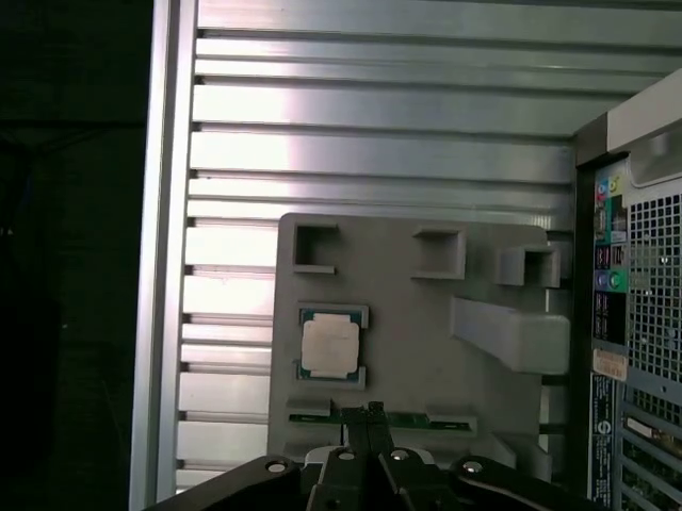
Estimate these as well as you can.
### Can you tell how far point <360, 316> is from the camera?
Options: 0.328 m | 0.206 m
0.328 m

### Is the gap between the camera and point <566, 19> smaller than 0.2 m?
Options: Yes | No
No

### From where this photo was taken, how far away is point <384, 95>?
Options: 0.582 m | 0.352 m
0.352 m

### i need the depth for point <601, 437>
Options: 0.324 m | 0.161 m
0.324 m

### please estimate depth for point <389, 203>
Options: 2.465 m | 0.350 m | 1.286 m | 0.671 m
0.350 m

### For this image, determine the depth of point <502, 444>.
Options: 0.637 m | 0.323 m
0.323 m

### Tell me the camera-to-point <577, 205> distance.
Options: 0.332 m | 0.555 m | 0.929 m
0.332 m

